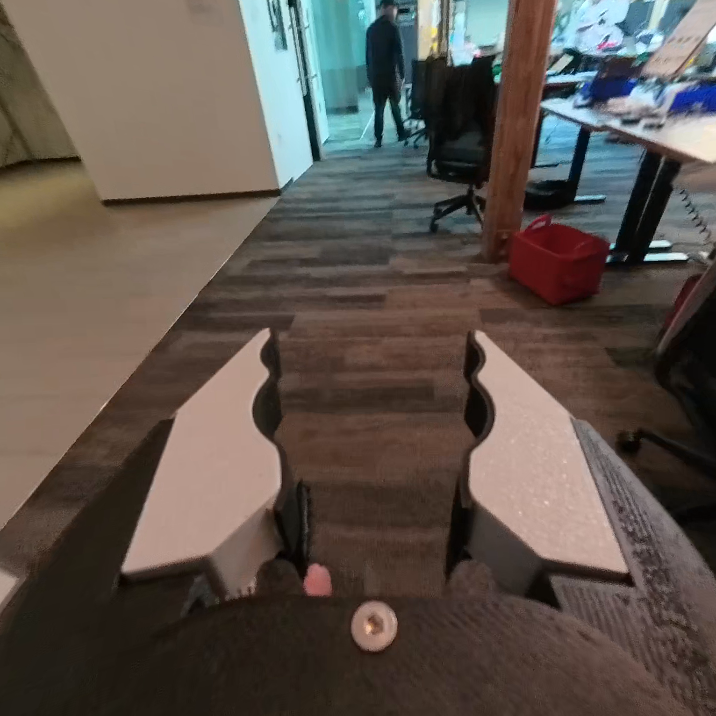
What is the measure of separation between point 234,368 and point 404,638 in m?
0.082

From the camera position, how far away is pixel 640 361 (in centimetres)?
155.0

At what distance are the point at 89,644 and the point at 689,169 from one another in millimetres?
394

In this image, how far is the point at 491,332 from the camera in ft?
5.954

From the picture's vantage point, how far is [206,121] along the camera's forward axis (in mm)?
3731

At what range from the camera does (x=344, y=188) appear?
414.9 cm

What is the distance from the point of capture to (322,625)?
49 millimetres

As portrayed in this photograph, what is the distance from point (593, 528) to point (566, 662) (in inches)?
1.02

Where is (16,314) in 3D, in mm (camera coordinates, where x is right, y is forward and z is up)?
(-2088, 2455, 268)

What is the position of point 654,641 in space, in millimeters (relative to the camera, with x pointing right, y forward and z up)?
(41, 49, -39)

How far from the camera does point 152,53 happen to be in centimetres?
345.5

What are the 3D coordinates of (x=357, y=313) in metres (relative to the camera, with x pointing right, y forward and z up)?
(0.010, 2.090, 0.247)

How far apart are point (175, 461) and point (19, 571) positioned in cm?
149.6

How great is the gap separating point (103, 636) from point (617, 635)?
2.83 inches

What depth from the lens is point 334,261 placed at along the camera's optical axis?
2653 millimetres

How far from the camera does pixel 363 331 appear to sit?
1.948 m

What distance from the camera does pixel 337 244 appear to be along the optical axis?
2.902 metres

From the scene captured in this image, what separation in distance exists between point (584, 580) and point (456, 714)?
0.030 metres
